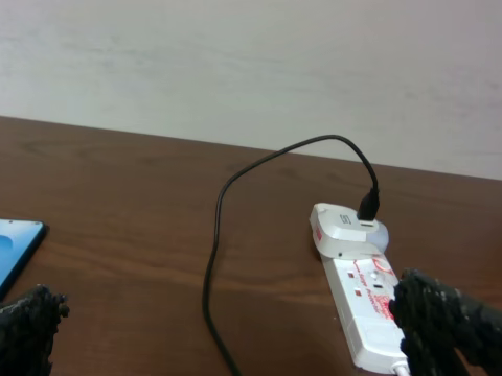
Input: Operator question: is the white adapter at (350, 239) to the gripper's left in this view? Return a boolean.
Output: False
Input: What's the sideways correction so the jaws line up with the black plug?
Output: 155 mm right
Input: gripper pushed 500 mm where it points... still short of the black plug? Return a boolean.
Output: False
Input: Work out how far the white adapter at (350, 239) is from the camera's viewpoint.
Output: 334 mm
